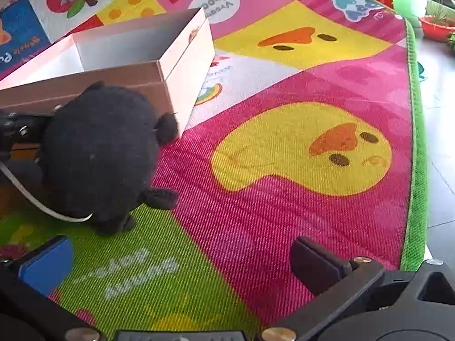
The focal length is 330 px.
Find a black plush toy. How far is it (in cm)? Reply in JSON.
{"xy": [103, 141], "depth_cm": 15.8}
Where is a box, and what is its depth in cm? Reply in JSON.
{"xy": [154, 42], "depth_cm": 41.7}
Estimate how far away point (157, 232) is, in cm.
19.1
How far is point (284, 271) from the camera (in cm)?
15.1
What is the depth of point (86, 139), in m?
0.157
